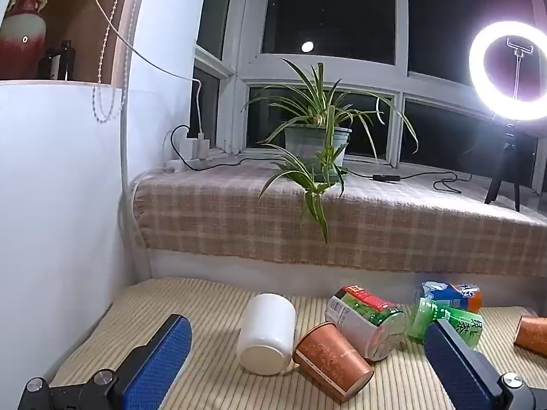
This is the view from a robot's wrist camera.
### Quick check: the white cup at 264,349 wider than 5 centimetres?
[A] Yes [B] No
A

### From the camera, how far is the white cup at 264,349?
[A] 32 centimetres [B] 9 centimetres [C] 17 centimetres [D] 5 centimetres
A

### Estimate how far from the lens the orange cup at 325,355 is.
[A] 15 centimetres [B] 31 centimetres
B

